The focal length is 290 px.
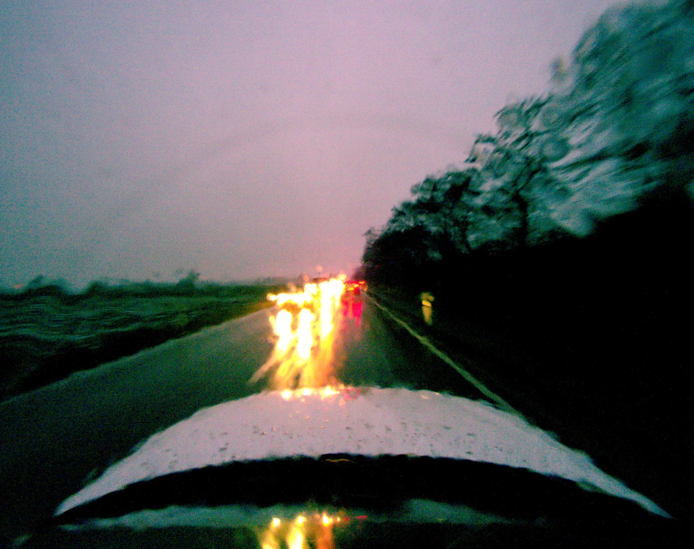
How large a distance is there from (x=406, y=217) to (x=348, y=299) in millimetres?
11106

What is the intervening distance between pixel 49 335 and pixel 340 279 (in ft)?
59.5

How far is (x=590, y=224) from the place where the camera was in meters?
9.63

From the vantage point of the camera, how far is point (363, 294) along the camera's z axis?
78.9ft

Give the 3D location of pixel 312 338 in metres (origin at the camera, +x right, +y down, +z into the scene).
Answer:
(-0.89, 1.63, 7.40)

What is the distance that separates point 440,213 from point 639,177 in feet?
52.6

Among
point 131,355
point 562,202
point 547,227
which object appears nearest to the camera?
point 131,355

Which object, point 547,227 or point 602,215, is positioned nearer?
point 602,215

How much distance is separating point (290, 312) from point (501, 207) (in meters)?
13.2

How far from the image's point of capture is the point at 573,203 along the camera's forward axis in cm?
1660

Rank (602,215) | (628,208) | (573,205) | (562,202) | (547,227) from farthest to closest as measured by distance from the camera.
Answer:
(562,202) > (573,205) > (547,227) > (602,215) > (628,208)

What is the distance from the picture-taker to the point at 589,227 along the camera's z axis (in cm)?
995

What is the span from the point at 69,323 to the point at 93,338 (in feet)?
31.8

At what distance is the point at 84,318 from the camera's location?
81.8ft

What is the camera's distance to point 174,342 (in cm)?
801

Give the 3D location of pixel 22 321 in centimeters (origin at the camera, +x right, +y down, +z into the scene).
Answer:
(-2676, 387, 2331)

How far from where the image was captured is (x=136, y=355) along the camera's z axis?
6.63 m

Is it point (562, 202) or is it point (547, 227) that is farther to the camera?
point (562, 202)

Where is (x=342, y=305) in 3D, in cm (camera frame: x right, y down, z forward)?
(-36, 262, 2403)

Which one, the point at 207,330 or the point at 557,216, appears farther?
the point at 557,216

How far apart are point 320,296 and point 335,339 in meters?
29.6

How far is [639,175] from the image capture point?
6133 millimetres

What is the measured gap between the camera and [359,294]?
947 inches
